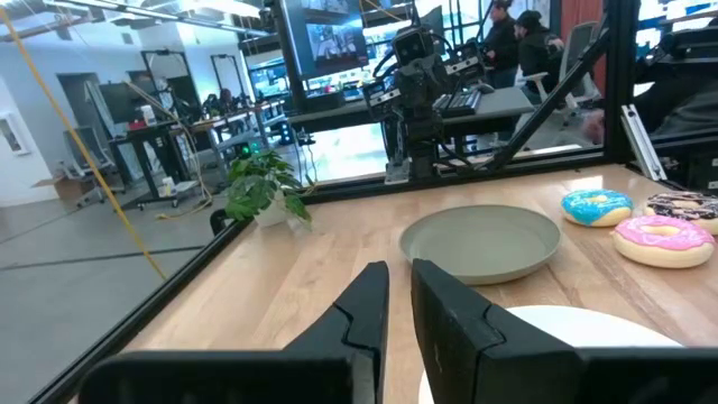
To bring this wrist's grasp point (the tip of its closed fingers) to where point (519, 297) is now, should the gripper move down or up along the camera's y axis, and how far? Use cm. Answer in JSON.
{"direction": "down", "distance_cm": 7.5}

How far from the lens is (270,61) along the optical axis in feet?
14.734

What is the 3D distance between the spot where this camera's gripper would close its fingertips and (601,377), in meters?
0.076

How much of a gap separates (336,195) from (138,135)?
3962 mm

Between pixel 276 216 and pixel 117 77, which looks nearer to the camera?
pixel 276 216

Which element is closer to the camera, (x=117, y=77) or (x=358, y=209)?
(x=358, y=209)

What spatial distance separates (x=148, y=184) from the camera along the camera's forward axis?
4.040 meters

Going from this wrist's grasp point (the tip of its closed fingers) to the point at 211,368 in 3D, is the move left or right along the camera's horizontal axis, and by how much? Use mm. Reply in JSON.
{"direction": "left", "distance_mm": 25}

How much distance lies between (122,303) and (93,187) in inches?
120.58

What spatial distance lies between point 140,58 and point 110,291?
127.41 inches

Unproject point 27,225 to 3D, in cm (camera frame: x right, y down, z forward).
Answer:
(-380.5, 22.1, 408.7)

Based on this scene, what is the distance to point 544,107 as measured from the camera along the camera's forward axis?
0.659 m

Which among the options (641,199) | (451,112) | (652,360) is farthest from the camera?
(451,112)

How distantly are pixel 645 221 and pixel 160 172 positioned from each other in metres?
4.554

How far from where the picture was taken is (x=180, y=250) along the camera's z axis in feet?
9.021

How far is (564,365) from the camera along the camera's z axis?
0.037 metres

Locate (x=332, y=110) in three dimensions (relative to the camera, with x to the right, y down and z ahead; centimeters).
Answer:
(-10.0, -32.4, 124.0)

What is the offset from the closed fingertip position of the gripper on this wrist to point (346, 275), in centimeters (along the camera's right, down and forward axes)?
(-3.1, 7.3, 36.8)

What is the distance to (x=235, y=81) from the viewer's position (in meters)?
4.516

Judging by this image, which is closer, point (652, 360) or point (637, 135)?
point (652, 360)

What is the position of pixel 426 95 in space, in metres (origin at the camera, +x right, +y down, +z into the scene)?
(0.097, -0.164, 0.542)

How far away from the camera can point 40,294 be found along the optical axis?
251.6 centimetres

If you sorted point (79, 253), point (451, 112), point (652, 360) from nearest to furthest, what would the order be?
1. point (652, 360)
2. point (451, 112)
3. point (79, 253)

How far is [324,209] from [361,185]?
0.103m

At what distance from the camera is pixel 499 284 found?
1.301 feet

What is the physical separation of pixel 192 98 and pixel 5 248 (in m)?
2.357

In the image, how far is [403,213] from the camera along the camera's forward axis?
637 mm
